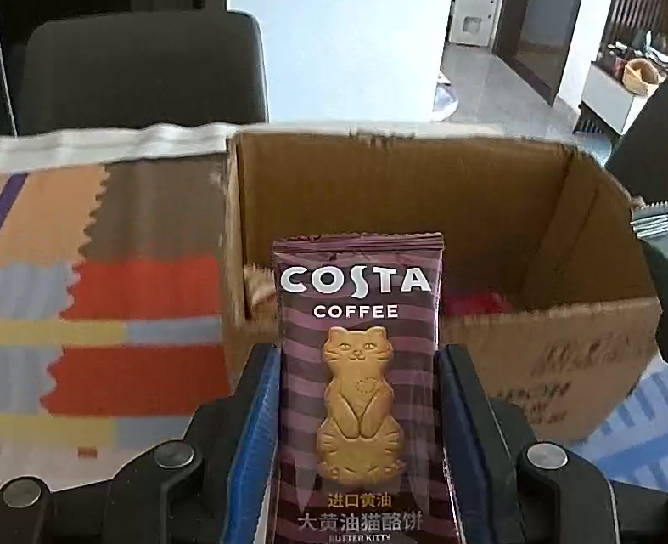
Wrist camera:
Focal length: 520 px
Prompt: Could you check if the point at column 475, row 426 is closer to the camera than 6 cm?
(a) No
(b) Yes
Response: a

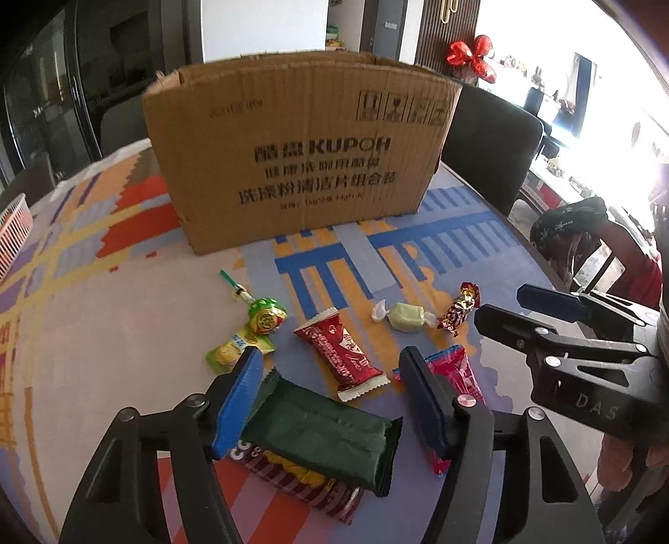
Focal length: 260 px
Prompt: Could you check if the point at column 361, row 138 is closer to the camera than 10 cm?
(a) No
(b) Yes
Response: a

